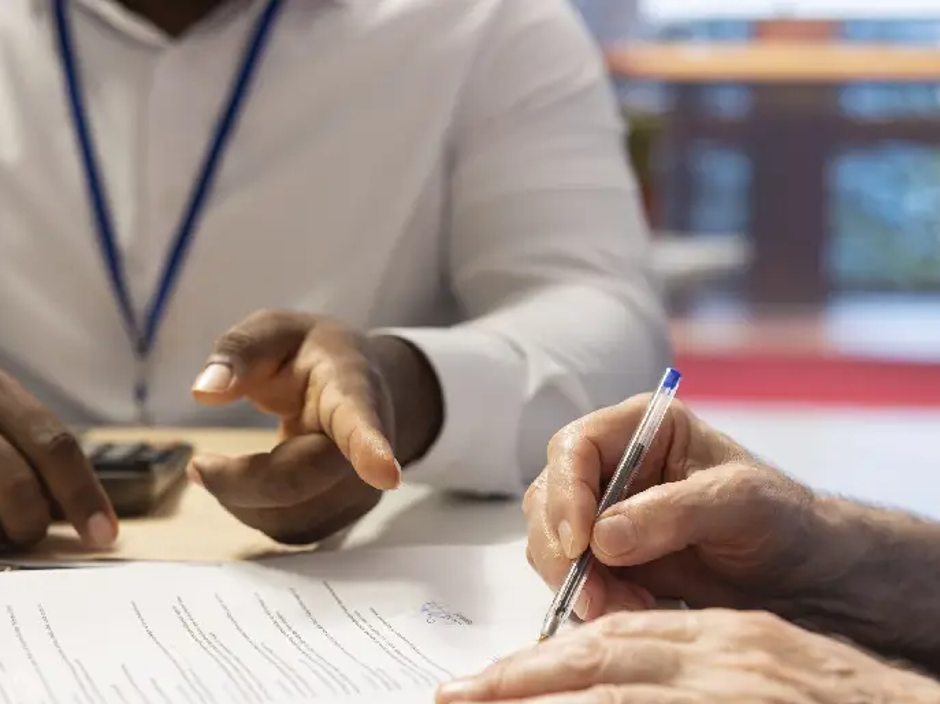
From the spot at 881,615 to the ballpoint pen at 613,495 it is six inches.
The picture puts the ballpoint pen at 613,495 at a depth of thirty-eight inches.
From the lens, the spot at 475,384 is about forty-eight inches away.
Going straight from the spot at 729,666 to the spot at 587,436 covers eight inches.
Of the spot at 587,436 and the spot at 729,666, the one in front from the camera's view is the spot at 729,666.
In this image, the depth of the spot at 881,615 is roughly forty-one inches.
